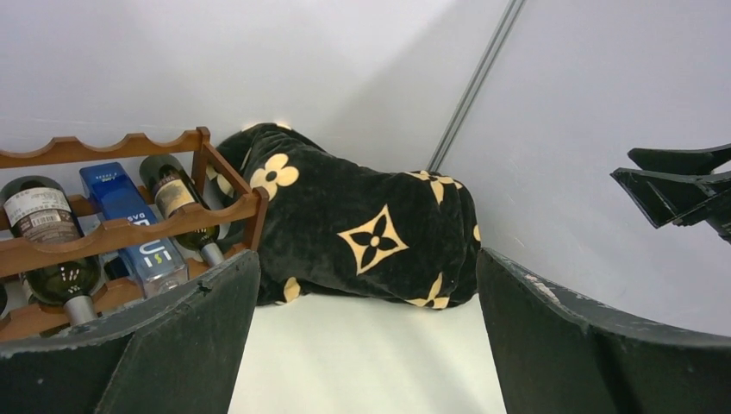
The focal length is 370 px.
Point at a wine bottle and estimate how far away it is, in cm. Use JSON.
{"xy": [39, 213], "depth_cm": 50.9}
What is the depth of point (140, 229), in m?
0.479
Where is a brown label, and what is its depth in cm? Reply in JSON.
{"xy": [173, 196], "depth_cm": 63.4}
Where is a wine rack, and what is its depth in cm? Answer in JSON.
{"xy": [26, 256], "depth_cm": 40.0}
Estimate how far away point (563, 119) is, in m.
0.887
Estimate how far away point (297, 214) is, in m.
0.725
